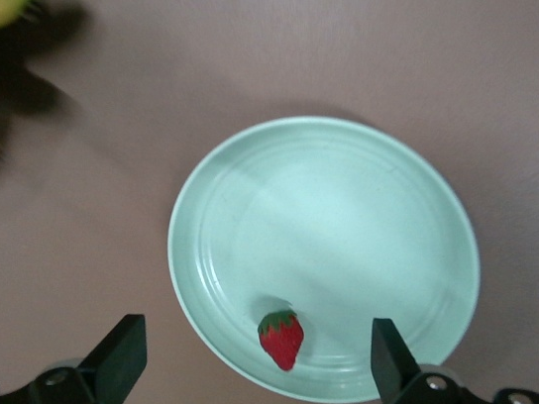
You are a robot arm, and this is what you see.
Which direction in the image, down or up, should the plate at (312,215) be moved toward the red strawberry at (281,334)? down
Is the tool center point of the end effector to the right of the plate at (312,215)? no
